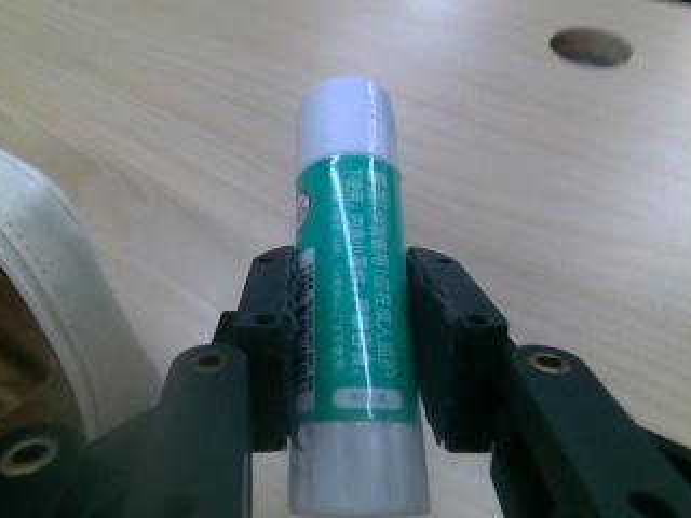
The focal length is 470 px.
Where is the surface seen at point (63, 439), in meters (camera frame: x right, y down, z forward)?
(-0.036, 0.023, 0.057)

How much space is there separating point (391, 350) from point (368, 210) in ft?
0.109

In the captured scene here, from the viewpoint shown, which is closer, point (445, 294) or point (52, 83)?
point (445, 294)

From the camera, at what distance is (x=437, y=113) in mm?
279

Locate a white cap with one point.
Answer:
(346, 119)

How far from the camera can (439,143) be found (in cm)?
26.3

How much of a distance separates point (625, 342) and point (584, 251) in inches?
1.76

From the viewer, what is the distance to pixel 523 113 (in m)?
0.277

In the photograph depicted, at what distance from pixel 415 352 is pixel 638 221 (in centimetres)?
18.3

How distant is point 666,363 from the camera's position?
188 mm

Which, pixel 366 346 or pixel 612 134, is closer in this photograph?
pixel 366 346

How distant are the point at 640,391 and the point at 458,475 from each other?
0.076m

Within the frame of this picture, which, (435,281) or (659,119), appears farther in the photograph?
(659,119)

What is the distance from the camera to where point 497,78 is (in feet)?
0.978

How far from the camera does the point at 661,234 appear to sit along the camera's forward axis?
0.223 meters

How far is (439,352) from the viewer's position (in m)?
0.084

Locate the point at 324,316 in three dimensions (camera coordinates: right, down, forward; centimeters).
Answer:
(-0.4, 1.1, 9.4)

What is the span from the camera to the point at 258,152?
261mm
